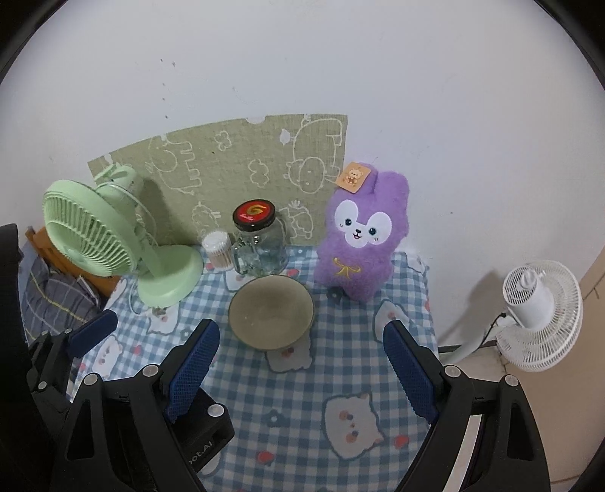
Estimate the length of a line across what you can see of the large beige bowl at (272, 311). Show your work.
Real span ≈ 12.6 cm
Edge pixels: (234, 332), (308, 292)
Apparent span = √((308 − 234)² + (332 − 292)²) = 84 px
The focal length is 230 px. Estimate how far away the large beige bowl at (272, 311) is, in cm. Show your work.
Distance = focal length × real span ÷ apparent span = 230 × 12.6 ÷ 84 = 34.5 cm
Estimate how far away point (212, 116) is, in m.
0.307
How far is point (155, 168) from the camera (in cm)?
38.0
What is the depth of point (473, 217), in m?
0.390
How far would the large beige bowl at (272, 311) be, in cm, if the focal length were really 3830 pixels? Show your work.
Distance = focal length × real span ÷ apparent span = 3830 × 12.6 ÷ 84 = 574.5 cm
